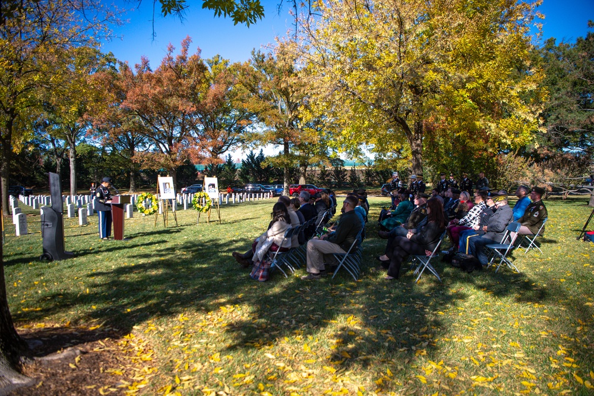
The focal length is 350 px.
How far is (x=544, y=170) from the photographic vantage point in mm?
22234

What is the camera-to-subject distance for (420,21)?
12484mm

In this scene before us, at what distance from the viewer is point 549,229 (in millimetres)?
10273

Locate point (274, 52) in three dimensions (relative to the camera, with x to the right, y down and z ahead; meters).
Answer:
(-1.06, -6.90, 16.69)

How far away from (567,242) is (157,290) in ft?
30.0

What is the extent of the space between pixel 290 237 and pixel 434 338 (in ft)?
9.77

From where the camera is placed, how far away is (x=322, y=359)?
3.62 metres

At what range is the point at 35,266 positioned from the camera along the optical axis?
6.97 metres

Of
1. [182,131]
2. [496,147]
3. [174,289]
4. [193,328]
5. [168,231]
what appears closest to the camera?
[193,328]

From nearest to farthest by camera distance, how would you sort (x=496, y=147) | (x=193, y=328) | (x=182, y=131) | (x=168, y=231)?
1. (x=193, y=328)
2. (x=168, y=231)
3. (x=496, y=147)
4. (x=182, y=131)

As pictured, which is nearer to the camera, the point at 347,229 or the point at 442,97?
the point at 347,229

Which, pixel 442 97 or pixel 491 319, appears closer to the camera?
pixel 491 319

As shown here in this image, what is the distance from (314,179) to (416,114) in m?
34.8

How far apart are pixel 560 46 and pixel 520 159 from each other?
12.0m

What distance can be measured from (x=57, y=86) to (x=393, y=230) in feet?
38.8

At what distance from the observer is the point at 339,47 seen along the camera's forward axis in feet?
41.6

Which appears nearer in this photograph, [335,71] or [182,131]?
[335,71]

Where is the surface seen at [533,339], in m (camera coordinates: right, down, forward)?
(2.62, 1.57, 3.89)

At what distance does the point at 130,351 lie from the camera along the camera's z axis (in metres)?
3.84

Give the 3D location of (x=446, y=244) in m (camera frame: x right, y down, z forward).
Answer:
(3.74, 1.15, 8.78)

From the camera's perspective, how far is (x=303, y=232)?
7.36 meters

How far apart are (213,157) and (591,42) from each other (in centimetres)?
2845

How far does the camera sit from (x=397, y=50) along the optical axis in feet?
38.0
